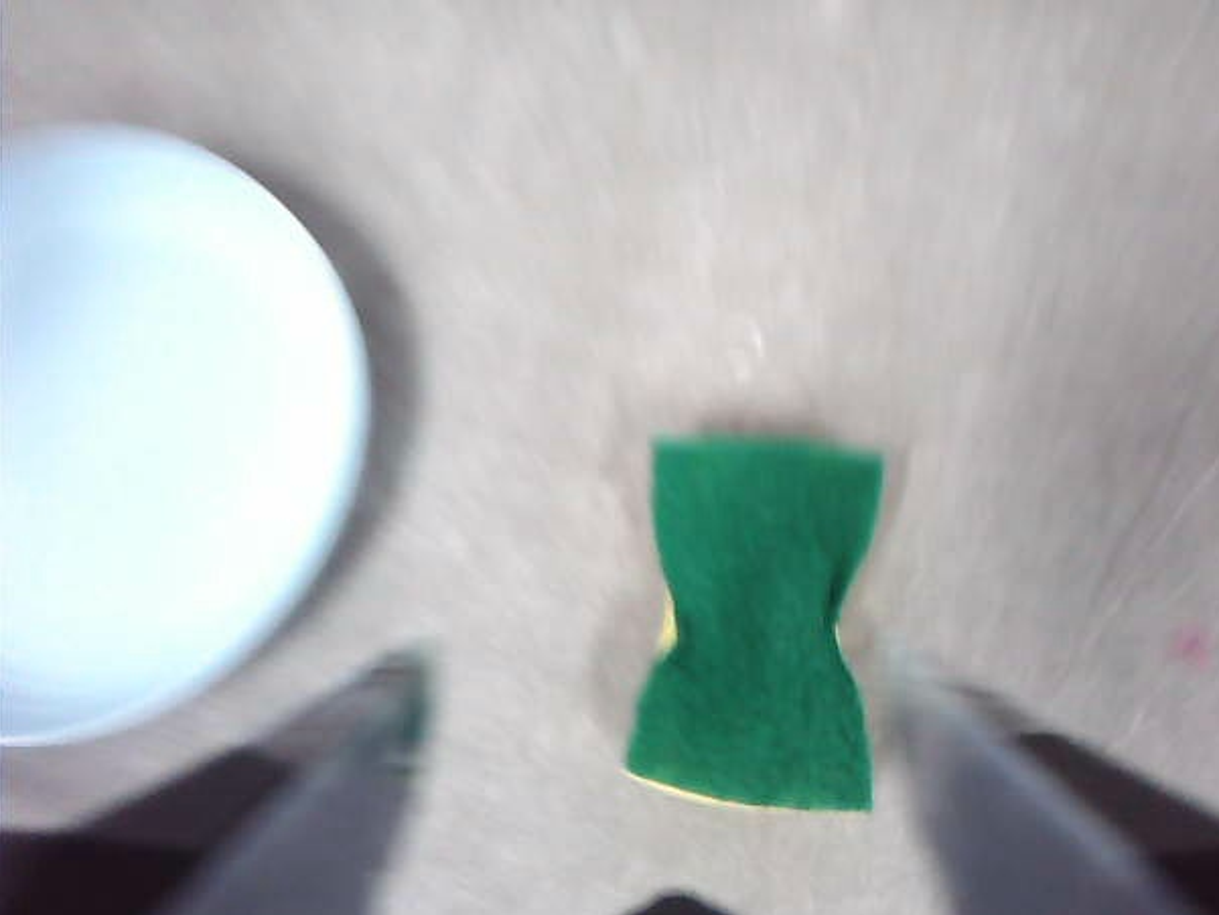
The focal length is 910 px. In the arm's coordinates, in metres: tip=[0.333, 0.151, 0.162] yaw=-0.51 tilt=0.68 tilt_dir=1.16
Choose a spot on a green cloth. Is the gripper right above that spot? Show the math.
Green cloth: at (765, 700)
Going straight down, the gripper lands at: (696, 717)
Error right in the picture: about 0.020 m
Error up in the picture: about 0.003 m
Picture right, in the arm's axes = (cos(yaw), sin(yaw)) = (cos(-0.51), sin(-0.51)) = (0.873, -0.488)
Picture up, in the arm's axes = (-sin(yaw), cos(yaw)) = (0.488, 0.873)
Move = error right * picture right + error up * picture up = 0.020 * (0.873, -0.488) + 0.003 * (0.488, 0.873) = (0.019, -0.007) m
Goal = tip + move = (0.333, 0.151) + (0.019, -0.007) = (0.352, 0.144) m
Length of the move = sqrt(0.019^2 + (-0.007)^2) = 0.02025 m
Lined up (within 0.02 m)? 0.02025 >= 0.02, so no
